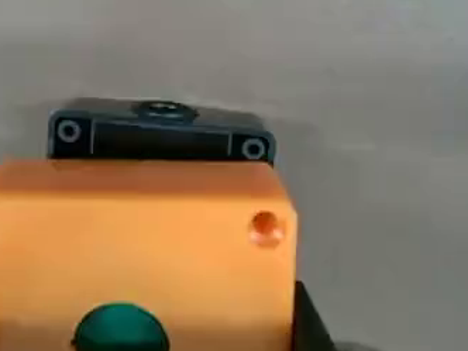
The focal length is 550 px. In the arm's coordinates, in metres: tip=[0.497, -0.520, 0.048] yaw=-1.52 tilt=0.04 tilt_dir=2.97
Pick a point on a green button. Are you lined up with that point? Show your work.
Green button: pixel (119, 343)
Where the gripper would land: (134, 293)
Error right in the picture ≈ -0.001 m
Error up in the picture ≈ 0.005 m, after correcting for the viewing angle (in raw pixels, the point is below the landing spot)
Picture right, in the arm's axes = (cos(yaw), sin(yaw)) = (cos(-1.52), sin(-1.52)) = (0.051, -0.999)
Picture up, in the arm's axes = (-sin(yaw), cos(yaw)) = (0.999, 0.051)
Move = error right × picture right + error up × picture up = -0.001 × (0.051, -0.999) + 0.005 × (0.999, 0.051) = (0.005, 0.001) m
New position = tip + move = (0.497, -0.520) + (0.005, 0.001) = (0.502, -0.519) m
Distance to move = √(0.005² + 0.001²) = 0.005 m
Lined up (within 0.02 m)? 0.005 < 0.02, so yes
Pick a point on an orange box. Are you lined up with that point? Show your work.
Orange box: pixel (121, 264)
Where the gripper would land: (134, 293)
Error right in the picture ≈ 0.000 m
Error up in the picture ≈ 0.024 m
Picture right, in the arm's axes = (cos(yaw), sin(yaw)) = (cos(-1.52), sin(-1.52)) = (0.051, -0.999)
Picture up, in the arm's axes = (-sin(yaw), cos(yaw)) = (0.999, 0.051)
Move = error right × picture right + error up × picture up = 0.000 × (0.051, -0.999) + 0.024 × (0.999, 0.051) = (0.024, 0.001) m
New position = tip + move = (0.497, -0.520) + (0.024, 0.001) = (0.521, -0.519) m
Distance to move = √(0.024² + 0.001²) = 0.024 m
Lined up (within 0.02 m)? 0.024 ≥ 0.02, so no
